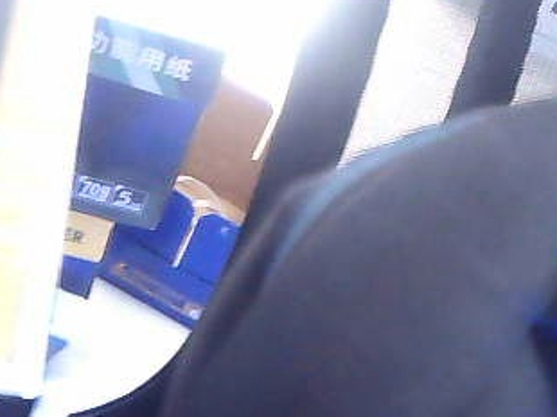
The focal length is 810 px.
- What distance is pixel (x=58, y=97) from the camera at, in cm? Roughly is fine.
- 38 cm
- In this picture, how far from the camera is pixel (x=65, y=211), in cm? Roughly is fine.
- 33 cm
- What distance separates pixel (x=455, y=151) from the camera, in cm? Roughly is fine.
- 14 cm
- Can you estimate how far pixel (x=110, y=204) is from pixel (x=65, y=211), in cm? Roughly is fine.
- 59 cm
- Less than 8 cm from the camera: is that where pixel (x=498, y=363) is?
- no
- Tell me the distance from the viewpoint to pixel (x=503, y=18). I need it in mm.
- 429 mm
